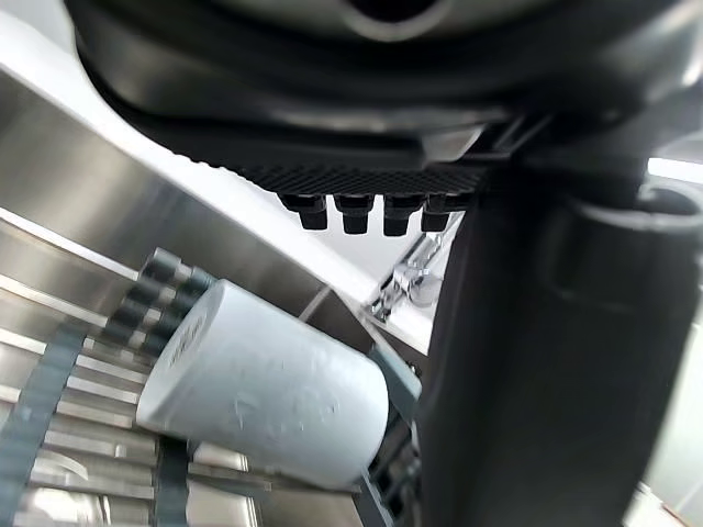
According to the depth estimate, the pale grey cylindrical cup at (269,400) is 175 mm from the camera.
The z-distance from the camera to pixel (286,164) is 63 mm.
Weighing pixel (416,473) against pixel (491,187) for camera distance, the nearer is pixel (491,187).
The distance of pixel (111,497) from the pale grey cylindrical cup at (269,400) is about 76 mm.
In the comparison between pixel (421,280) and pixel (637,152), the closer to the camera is pixel (637,152).
